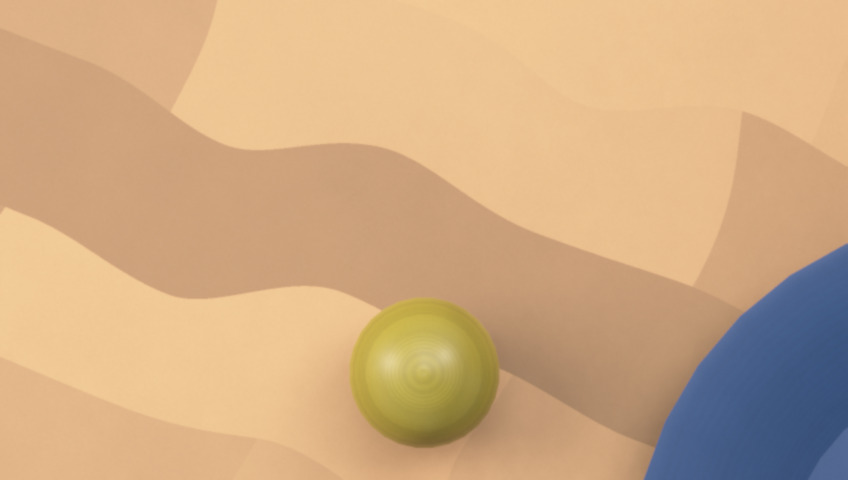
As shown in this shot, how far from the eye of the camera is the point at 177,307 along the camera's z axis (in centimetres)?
50.6

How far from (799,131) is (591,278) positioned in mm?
64

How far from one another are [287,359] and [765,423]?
11.8 centimetres

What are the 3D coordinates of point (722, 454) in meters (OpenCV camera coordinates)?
(0.072, 0.052, 0.489)

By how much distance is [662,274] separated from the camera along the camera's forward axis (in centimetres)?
50.5

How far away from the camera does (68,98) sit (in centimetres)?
50.9

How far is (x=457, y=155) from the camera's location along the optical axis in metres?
0.507

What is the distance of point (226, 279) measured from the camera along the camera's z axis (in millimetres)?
506

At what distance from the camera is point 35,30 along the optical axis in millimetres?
511

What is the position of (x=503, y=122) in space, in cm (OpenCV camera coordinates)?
(2.0, -2.9, 50.8)

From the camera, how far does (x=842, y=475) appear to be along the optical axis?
497mm

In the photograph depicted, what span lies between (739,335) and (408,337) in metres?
0.081

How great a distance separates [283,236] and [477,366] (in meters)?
0.066

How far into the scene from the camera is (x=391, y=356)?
47.0cm

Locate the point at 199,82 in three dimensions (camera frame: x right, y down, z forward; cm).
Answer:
(-5.6, -3.9, 50.9)

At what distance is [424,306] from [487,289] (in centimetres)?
3.1

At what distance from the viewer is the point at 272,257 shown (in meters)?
0.506

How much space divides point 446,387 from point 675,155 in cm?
8.8
